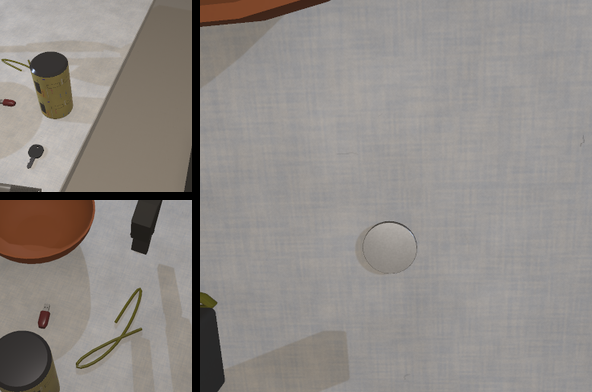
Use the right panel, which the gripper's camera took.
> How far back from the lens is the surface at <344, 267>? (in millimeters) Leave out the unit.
148
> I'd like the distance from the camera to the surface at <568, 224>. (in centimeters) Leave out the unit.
13.7
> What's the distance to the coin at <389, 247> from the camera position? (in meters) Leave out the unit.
0.142
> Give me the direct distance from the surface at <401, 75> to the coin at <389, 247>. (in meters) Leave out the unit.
0.066
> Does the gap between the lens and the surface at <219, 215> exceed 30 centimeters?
no
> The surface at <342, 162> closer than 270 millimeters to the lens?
yes
